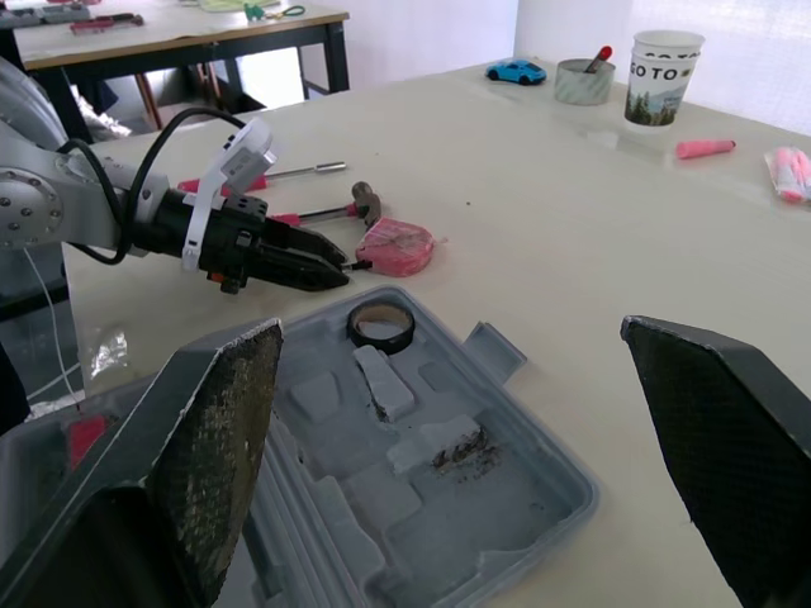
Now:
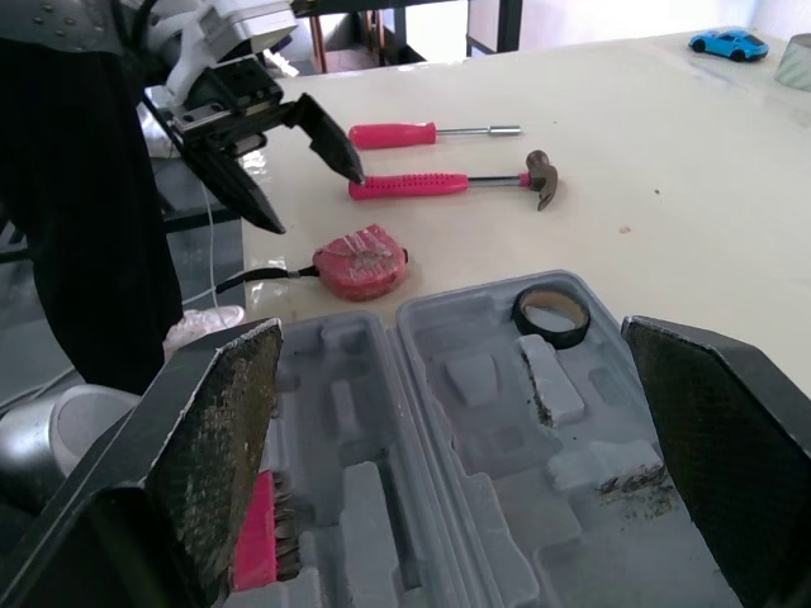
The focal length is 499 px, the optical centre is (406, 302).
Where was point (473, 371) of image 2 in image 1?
[315, 389]
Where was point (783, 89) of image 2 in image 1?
[562, 105]
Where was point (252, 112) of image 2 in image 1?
moved
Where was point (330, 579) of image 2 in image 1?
out of view
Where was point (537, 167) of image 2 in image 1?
[362, 197]
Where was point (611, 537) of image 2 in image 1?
[446, 502]
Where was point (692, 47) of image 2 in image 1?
[488, 76]
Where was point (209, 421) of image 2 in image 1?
on the gripper
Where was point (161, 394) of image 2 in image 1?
on the gripper
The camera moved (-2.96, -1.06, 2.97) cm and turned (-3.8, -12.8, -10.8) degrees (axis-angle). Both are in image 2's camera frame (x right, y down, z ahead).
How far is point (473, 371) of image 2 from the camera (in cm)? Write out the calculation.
In image 1: (315, 389)
Lens distortion: small
With the camera's turn undone = (315, 389) rotated by (3.8, 12.8, 10.8) degrees = (416, 346)
Parallax in x = 416 - 473 = -57 px
Pixels from centre = 416 - 406 = 10 px
Depth = (focal length × move right - pixels from centre × move ahead) / parallax = (499 × (-2.96) - 10 × 2.97) / (-57) = (-1477.04 - 29.7) / (-57) = -1506.74 / (-57) = 26.4 cm
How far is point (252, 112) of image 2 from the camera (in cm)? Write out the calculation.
In image 1: it moved, so can't triangulate
Estimated depth ≈ 30.2 cm
